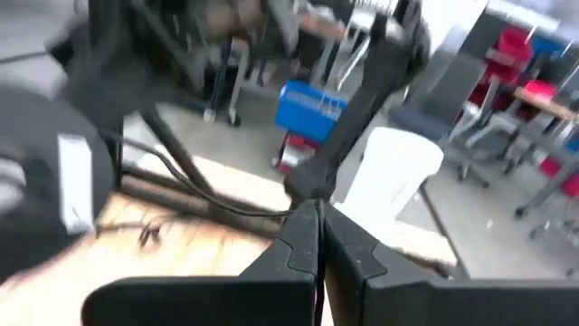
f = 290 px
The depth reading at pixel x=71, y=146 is 0.12m.
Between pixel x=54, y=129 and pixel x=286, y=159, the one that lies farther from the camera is pixel x=286, y=159.
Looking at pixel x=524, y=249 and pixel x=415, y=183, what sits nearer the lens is pixel x=415, y=183.
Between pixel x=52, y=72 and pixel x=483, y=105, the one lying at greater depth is pixel x=483, y=105.
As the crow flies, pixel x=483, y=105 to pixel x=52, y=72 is 3.93m.
